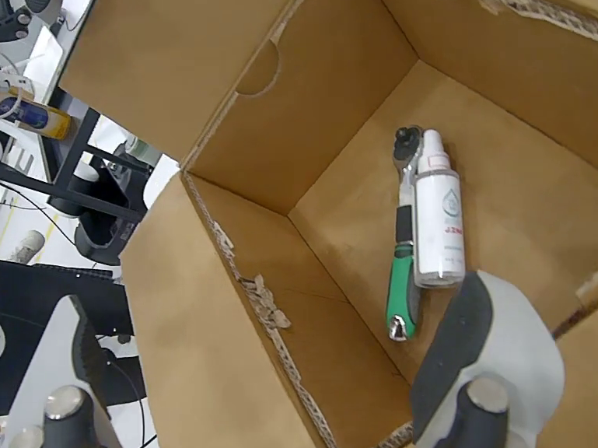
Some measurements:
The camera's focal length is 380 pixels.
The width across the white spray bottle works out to 1.5 inches.
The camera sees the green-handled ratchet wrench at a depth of 13.5 inches.
